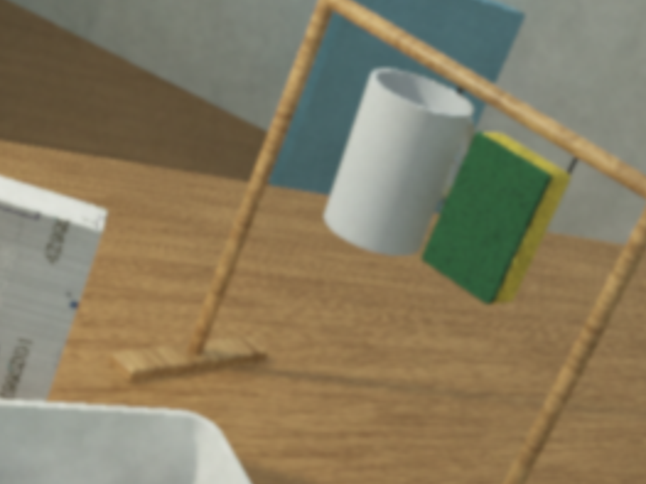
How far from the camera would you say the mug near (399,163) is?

Approx. 81.2 centimeters.

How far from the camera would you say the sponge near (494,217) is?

Approx. 79.8 centimeters.

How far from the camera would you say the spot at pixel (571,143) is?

Approx. 78.6 centimeters.

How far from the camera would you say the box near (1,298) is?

Approx. 80.3 centimeters.

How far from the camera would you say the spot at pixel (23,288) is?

Approx. 80.1 centimeters.

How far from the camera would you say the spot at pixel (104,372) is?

Approx. 98.8 centimeters.

